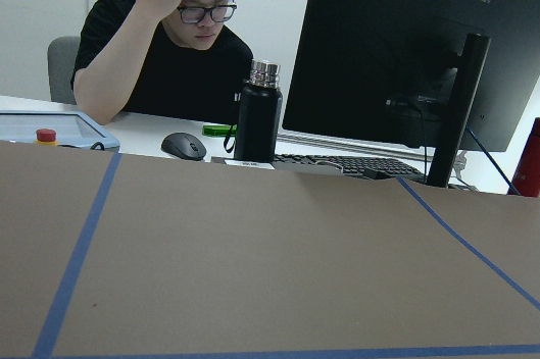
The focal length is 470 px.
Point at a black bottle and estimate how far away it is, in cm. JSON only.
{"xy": [259, 111], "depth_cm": 77.3}
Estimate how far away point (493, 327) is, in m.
0.394
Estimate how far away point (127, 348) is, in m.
0.285
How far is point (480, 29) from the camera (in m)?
0.806
